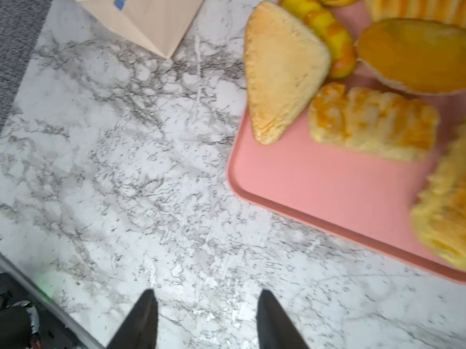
For 'the gripper does not have the ridged pastry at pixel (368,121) on its ___ side' to be accurate in the camera view, which word goes in the blank, right or left?

left

Pulling the ridged pastry to centre it in the picture: is the leading edge its right or left side?

left

